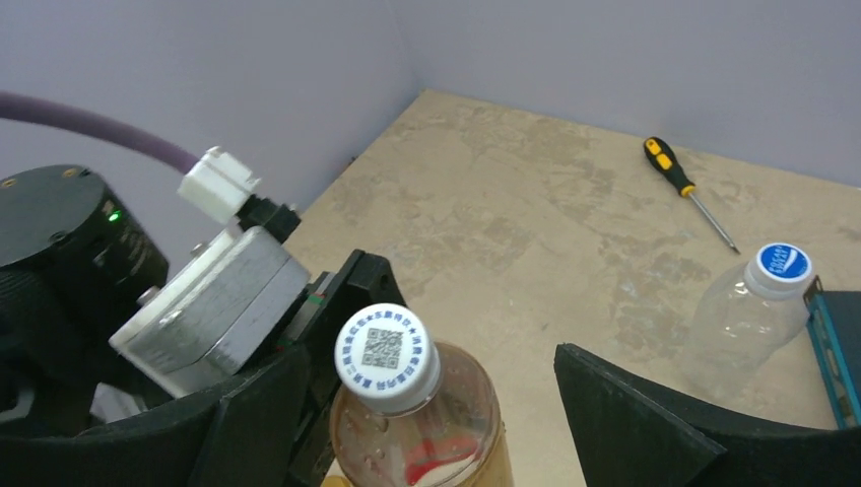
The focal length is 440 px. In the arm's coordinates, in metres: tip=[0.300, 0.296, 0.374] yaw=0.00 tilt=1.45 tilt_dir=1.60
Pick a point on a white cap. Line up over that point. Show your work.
White cap: pixel (386, 355)
Spot straight below the gripper: (431, 357)
Offset right in the image ≈ -0.009 m
Offset up in the image ≈ -0.006 m
Image right, in the arm's axes = (cos(yaw), sin(yaw)) = (cos(0.00), sin(0.00)) = (1.000, 0.000)
Image up, in the arm's axes = (-sin(yaw), cos(yaw)) = (0.000, 1.000)
Move = offset right × image right + offset up × image up = -0.009 × (1.000, 0.000) + (-0.006) × (0.000, 1.000) = (-0.009, -0.006) m
Goal = tip + move = (0.300, 0.296) + (-0.009, -0.006) = (0.291, 0.290) m
Length of the move = √((-0.009)² + (-0.006)²) = 0.011 m
Lined up before moving (within 0.02 m)? 0.011 < 0.02, so yes
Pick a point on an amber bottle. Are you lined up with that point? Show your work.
Amber bottle: pixel (452, 431)
Spot straight below the gripper: (431, 357)
Offset right in the image ≈ 0.000 m
Offset up in the image ≈ -0.018 m
Image right, in the arm's axes = (cos(yaw), sin(yaw)) = (cos(0.00), sin(0.00)) = (1.000, 0.000)
Image up, in the arm's axes = (-sin(yaw), cos(yaw)) = (0.000, 1.000)
Move = offset right × image right + offset up × image up = 0.000 × (1.000, 0.000) + (-0.018) × (0.000, 1.000) = (0.000, -0.018) m
Goal = tip + move = (0.300, 0.296) + (0.000, -0.018) = (0.300, 0.278) m
Length of the move = √(0.000² + (-0.018)²) = 0.018 m
Lined up (within 0.02 m)? 0.018 < 0.02, so yes
